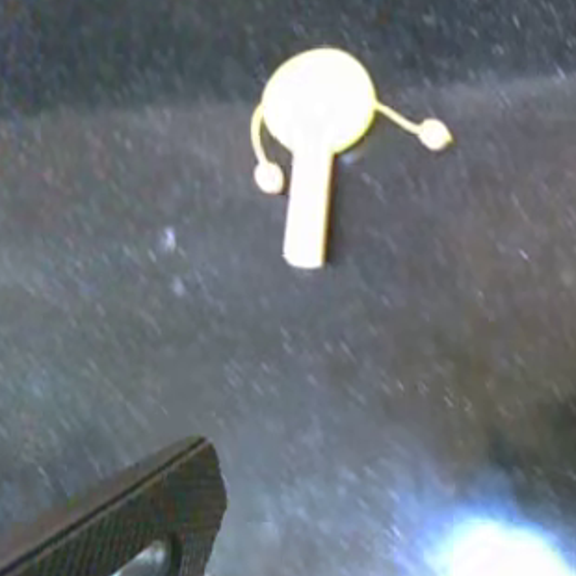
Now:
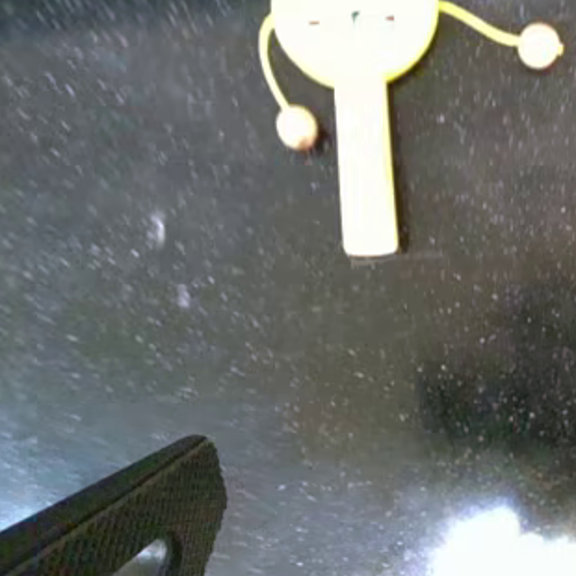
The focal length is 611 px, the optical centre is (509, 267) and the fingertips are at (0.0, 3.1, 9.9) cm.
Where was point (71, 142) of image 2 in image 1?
[123, 177]
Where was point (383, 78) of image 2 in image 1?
[330, 149]
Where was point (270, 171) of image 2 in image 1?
[251, 205]
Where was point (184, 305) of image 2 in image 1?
[178, 292]
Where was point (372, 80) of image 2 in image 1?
[319, 149]
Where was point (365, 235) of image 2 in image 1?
[300, 251]
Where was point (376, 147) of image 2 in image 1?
[319, 193]
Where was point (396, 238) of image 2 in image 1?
[322, 255]
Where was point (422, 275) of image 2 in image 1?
[338, 282]
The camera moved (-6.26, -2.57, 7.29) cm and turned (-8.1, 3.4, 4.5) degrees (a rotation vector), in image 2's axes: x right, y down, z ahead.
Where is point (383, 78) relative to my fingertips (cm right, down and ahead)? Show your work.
Match in image 1: (330, 149)
Lens distortion: small
Corrected for the turn = (330, 149) rotated by (8.1, -3.4, -4.5) degrees = (269, 70)
Shift in x = 269 - 383 = -114 px
Pixels from centre = 269 - 509 = -240 px
Depth = (focal length × move right - pixels from centre × move ahead) / shift = (611 × (-6.26) - (-240) × 7.29) / (-114) = (-3824.86 - (-1749.6)) / (-114) = -2075.26 / (-114) = 18.2 cm
Right of the camera = (x - centre x) × depth / focal length = (383 - 509) × 18.2 / 611 = -3.8 cm
Down from the camera = (y - centre y) × depth / focal length = (78 - 267) × 18.2 / 611 = -5.6 cm
Offset = (right, down, depth) - fingertips = (-3.8, -5.6, 18.2) - (0.0, 3.1, 9.9) = (-3.8, -8.7, 8.3) cm
Between the fingers? no
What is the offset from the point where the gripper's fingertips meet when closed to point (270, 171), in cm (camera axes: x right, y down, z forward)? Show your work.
Match in image 1: (251, 205)
Lens distortion: small
Corrected for the turn = (251, 205) rotated by (8.1, -3.4, -4.5) degrees = (193, 136)
Shift in x = 193 - 270 = -77 px
Pixels from centre = 193 - 509 = -316 px
Depth = (focal length × move right - pixels from centre × move ahead) / shift = (611 × (-6.26) - (-316) × 7.29) / (-77) = (-3824.86 - (-2303.64)) / (-77) = -1521.22 / (-77) = 19.8 cm
Right of the camera = (x - centre x) × depth / focal length = (270 - 509) × 19.8 / 611 = -7.7 cm
Down from the camera = (y - centre y) × depth / focal length = (171 - 267) × 19.8 / 611 = -3.1 cm
Offset = (right, down, depth) - fingertips = (-7.7, -3.1, 19.8) - (0.0, 3.1, 9.9) = (-7.7, -6.2, 9.9) cm
Between the fingers? no
